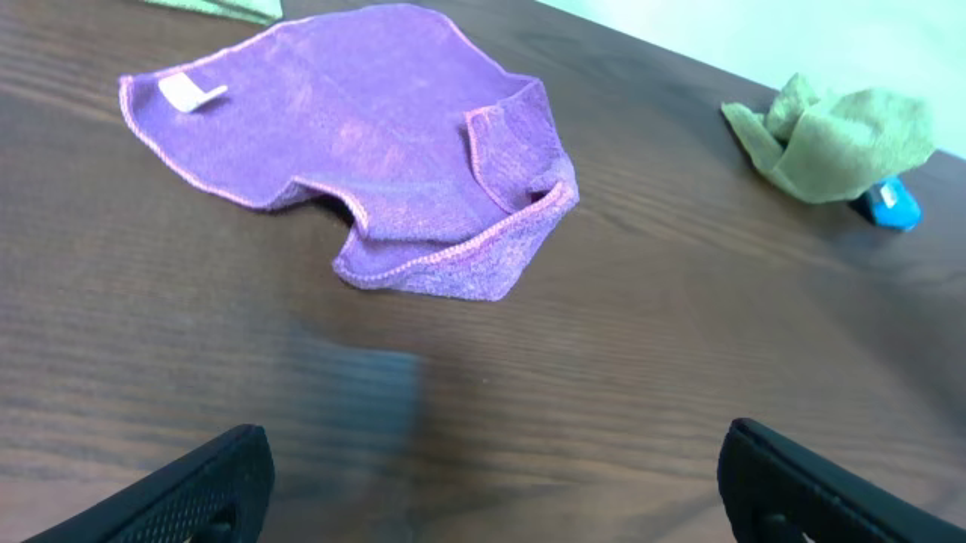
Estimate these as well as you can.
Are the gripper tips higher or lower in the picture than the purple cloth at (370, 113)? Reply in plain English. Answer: The gripper tips are lower in the picture.
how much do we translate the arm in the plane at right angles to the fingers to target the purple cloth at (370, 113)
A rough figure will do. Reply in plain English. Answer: Jog 8 centimeters left and 2 centimeters up.
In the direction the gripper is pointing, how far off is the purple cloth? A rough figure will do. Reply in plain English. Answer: Around 28 centimeters to go.
